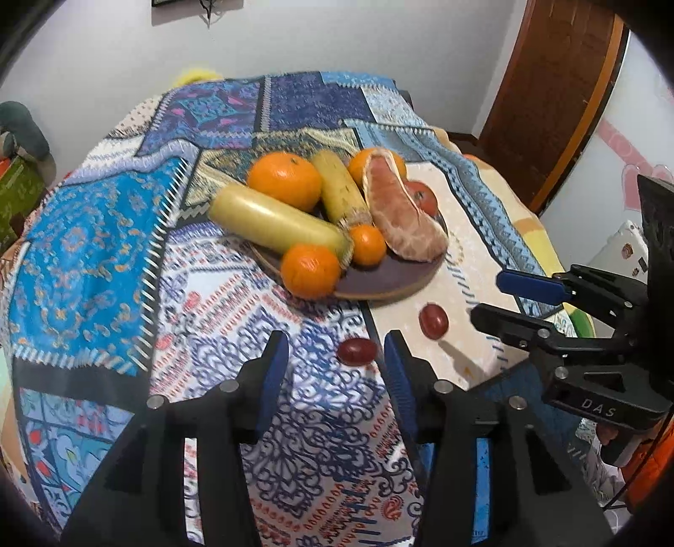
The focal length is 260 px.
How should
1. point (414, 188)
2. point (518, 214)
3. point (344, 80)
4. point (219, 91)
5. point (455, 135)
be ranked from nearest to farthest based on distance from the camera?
point (414, 188)
point (518, 214)
point (219, 91)
point (344, 80)
point (455, 135)

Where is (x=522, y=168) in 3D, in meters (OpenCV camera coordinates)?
(1.392, -0.772, 1.472)

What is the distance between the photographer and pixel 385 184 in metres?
0.210

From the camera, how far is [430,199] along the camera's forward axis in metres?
0.221

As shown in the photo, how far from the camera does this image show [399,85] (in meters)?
1.274

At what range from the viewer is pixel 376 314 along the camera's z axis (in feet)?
0.634

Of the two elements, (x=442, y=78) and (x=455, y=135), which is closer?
(x=442, y=78)

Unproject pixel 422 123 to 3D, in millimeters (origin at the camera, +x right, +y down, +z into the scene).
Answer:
(169, -297, 439)

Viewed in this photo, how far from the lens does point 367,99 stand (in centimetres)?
44.7

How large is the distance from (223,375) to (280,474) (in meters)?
0.075

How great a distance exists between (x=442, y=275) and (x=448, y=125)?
2.045 metres

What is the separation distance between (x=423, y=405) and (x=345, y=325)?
0.120 metres

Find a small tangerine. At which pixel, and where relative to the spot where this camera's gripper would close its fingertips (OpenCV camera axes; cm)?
[368, 244], offset (2.4, -5.5, 6.8)

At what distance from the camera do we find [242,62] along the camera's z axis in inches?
33.45

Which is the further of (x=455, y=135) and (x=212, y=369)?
(x=455, y=135)

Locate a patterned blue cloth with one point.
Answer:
[84, 253]

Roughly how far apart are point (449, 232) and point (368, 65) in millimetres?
1375

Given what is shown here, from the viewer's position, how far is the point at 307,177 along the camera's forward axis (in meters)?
0.207

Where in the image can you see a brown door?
(547,84)

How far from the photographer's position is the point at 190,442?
0.116 metres

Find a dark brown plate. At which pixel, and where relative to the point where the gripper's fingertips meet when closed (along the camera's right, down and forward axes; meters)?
[391, 286], offset (0.041, -0.023, 0.061)
